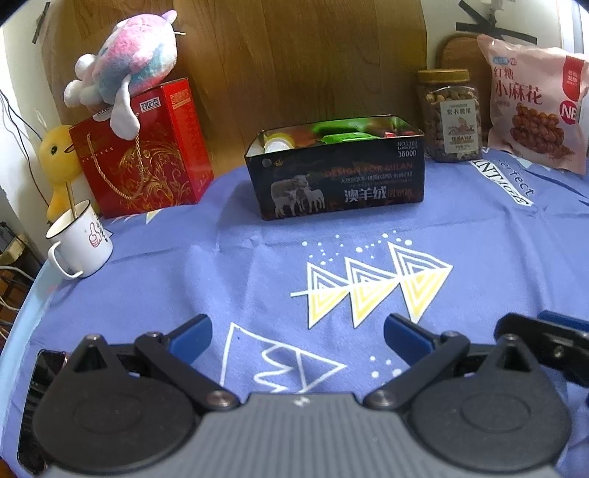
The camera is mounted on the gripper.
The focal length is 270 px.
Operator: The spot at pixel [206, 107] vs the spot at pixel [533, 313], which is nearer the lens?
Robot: Closer: the spot at pixel [533, 313]
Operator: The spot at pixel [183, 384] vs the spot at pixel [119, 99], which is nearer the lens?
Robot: Closer: the spot at pixel [183, 384]
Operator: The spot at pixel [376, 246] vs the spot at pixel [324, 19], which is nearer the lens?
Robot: Closer: the spot at pixel [376, 246]
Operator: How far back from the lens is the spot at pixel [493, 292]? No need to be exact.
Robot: About 0.19 m from the camera.
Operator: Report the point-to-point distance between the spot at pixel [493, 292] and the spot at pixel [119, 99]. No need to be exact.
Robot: 0.48 m
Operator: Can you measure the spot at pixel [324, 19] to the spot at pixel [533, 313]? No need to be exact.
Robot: I'd say 0.48 m.
